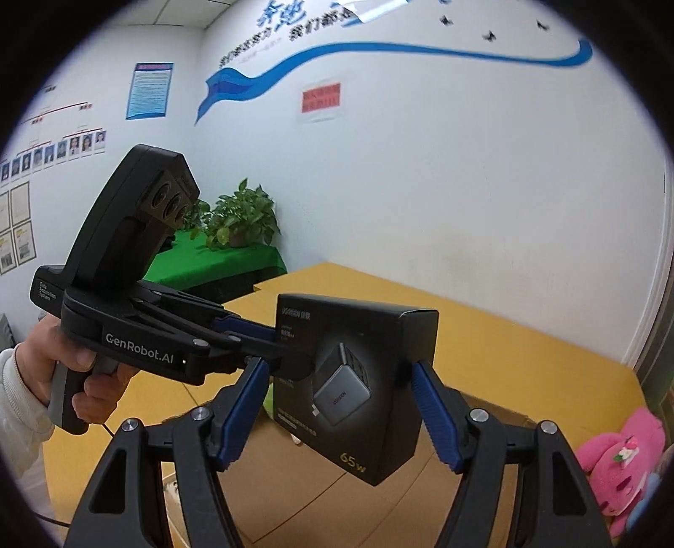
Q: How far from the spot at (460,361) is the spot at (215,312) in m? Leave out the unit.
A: 0.539
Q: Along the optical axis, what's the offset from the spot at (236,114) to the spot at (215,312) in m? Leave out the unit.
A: -1.120
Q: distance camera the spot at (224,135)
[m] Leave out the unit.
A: 1.432
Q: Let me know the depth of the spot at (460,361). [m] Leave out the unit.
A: 0.538
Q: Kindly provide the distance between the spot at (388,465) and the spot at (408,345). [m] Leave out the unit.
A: 0.065
